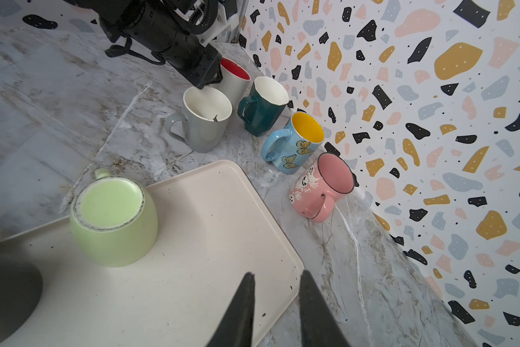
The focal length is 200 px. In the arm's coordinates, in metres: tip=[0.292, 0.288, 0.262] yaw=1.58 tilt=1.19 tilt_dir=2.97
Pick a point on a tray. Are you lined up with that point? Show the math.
Tray: at (214, 226)
Going straight down, the gripper lands at: (198, 320)
Error right in the picture ≈ -0.004 m
Error up in the picture ≈ 0.121 m
Picture right, in the arm's axes = (cos(yaw), sin(yaw)) = (cos(1.58), sin(1.58)) = (-0.009, 1.000)
Picture up, in the arm's axes = (-sin(yaw), cos(yaw)) = (-1.000, -0.009)
Move = error right × picture right + error up × picture up = -0.004 × (-0.009, 1.000) + 0.121 × (-1.000, -0.009) = (-0.121, -0.005) m
New position = tip + move = (0.292, 0.288) + (-0.121, -0.005) = (0.171, 0.283) m
Length of the move = √((-0.121)² + (-0.005)²) = 0.121 m
Lined up (within 0.02 m)? 0.121 ≥ 0.02, so no
